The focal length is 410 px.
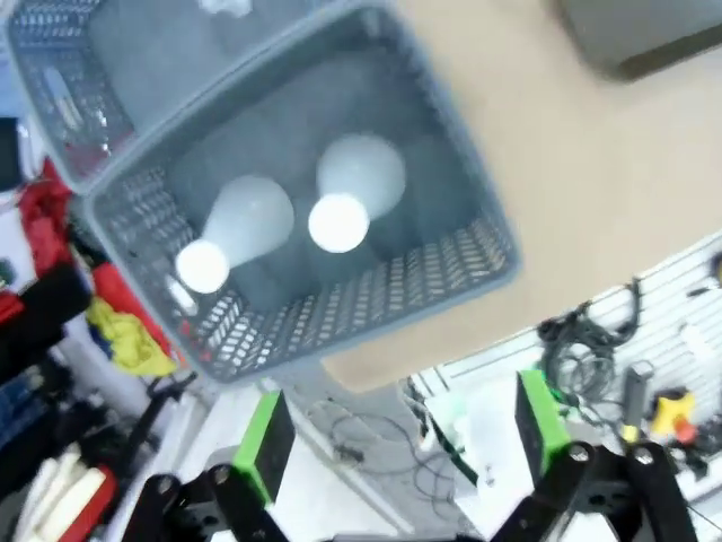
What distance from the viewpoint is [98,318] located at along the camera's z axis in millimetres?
1355

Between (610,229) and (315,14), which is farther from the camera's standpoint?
(610,229)

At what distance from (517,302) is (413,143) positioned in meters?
0.209

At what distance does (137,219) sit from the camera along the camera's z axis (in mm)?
350

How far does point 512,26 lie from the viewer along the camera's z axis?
0.313 metres

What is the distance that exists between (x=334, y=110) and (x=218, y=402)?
1701 mm

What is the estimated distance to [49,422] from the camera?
92.2 centimetres

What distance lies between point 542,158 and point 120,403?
2.407m

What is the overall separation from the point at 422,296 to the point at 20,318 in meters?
1.214

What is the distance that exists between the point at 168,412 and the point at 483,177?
2.135 meters

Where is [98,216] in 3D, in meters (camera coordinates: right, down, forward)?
(-0.234, -0.054, 0.306)

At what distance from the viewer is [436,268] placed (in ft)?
1.160

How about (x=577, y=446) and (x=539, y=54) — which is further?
(x=539, y=54)

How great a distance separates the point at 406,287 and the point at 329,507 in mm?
1725

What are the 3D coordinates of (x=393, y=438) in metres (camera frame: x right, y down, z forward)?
(0.135, 0.742, 1.793)

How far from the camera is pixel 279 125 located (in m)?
0.374

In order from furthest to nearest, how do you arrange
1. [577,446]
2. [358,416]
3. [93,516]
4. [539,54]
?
1. [358,416]
2. [93,516]
3. [539,54]
4. [577,446]

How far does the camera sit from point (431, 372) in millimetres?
668

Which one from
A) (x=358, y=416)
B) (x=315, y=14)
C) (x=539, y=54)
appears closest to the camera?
(x=315, y=14)

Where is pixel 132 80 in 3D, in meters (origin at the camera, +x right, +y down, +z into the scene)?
(-0.253, -0.215, 0.362)

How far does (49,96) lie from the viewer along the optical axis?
0.925ft

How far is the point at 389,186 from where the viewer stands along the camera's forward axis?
35.6cm

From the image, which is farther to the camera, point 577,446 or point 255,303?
point 255,303
